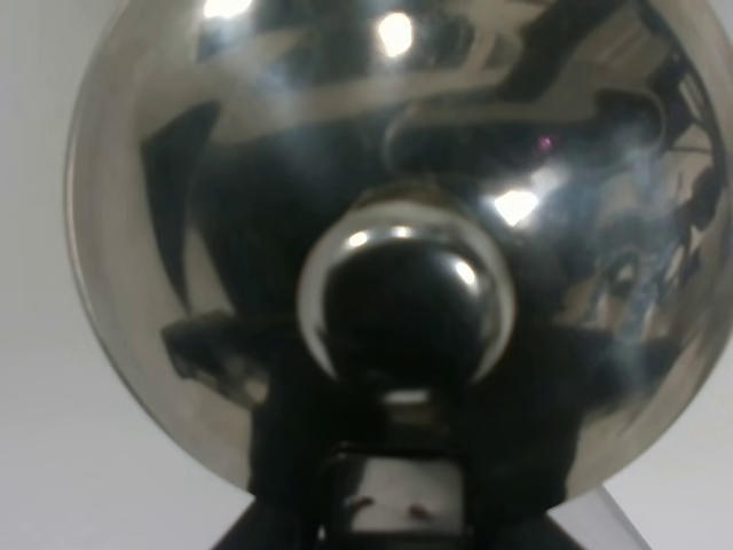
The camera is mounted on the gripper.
i need the depth for point (x=129, y=486)
A. 25.6 inches
B. 15.1 inches

B

i need the depth for point (x=32, y=439)
A. 9.4 inches
B. 5.9 inches
C. 14.9 inches
D. 23.7 inches

C

i need the depth for point (x=77, y=494)
A. 24.6 inches
B. 9.2 inches
C. 15.0 inches
D. 40.2 inches

C

i need the depth for point (x=77, y=425)
A. 14.9 inches
B. 9.0 inches
C. 5.5 inches
D. 24.5 inches

A

i need the depth for point (x=48, y=504)
A. 22.1 inches
B. 15.0 inches

B

i need the depth for point (x=83, y=407)
A. 3.4 inches
B. 14.8 inches
C. 7.1 inches
D. 30.8 inches

B

